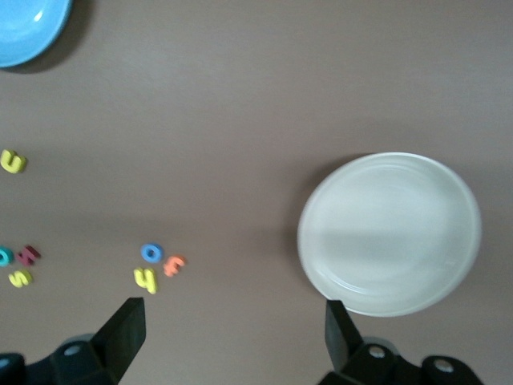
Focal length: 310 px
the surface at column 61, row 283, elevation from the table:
0.000 metres.
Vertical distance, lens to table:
0.365 metres.
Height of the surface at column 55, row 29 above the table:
0.019 metres.
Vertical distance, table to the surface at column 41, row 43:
0.017 metres.
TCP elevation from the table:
0.221 metres.
